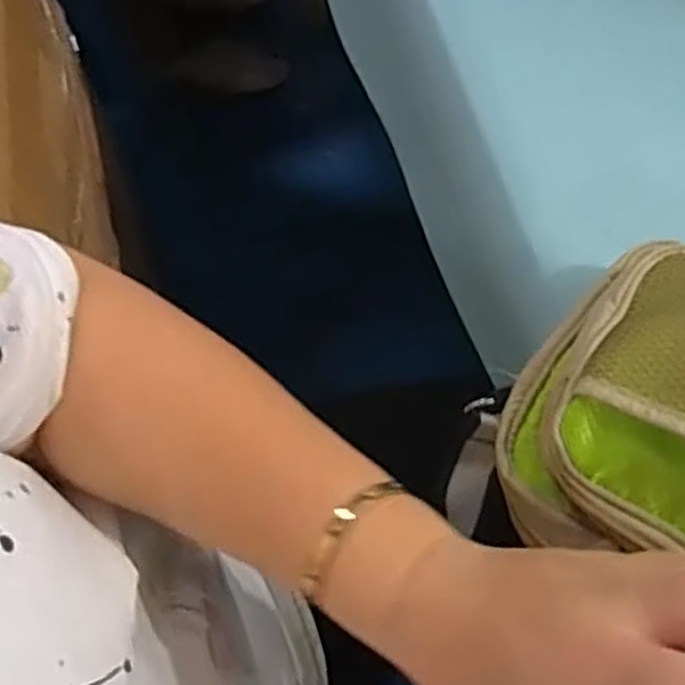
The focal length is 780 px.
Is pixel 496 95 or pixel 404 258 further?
pixel 404 258

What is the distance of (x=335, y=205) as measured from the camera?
1.351 metres

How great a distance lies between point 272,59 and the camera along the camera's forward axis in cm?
128.2

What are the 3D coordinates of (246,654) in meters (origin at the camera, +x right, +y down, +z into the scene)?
(-0.045, 0.152, 0.392)

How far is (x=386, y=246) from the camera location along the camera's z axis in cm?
135.4

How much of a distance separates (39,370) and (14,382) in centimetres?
1.2

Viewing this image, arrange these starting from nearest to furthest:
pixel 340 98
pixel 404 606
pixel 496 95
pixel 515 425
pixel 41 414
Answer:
pixel 404 606 < pixel 41 414 < pixel 515 425 < pixel 496 95 < pixel 340 98

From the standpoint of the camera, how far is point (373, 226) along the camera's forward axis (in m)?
1.353

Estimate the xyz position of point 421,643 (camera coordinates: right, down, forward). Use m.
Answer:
(0.029, 0.108, 0.281)

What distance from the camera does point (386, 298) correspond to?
1.362 metres

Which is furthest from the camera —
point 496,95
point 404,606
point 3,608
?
point 496,95

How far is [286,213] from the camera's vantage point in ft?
4.420

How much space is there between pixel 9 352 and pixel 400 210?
110.1cm

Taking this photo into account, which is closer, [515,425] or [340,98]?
[515,425]

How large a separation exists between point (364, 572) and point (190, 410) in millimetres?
97

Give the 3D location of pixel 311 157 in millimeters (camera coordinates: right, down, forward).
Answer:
(-46, -312, 1329)

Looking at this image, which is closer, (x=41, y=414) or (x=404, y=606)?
(x=404, y=606)

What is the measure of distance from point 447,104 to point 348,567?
0.372 meters

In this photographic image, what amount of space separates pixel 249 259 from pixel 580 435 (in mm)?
1087

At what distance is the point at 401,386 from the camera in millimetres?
1355

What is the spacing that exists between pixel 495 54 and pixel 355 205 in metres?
0.827

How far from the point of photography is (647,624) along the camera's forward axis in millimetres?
242

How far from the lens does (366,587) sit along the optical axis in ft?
0.960
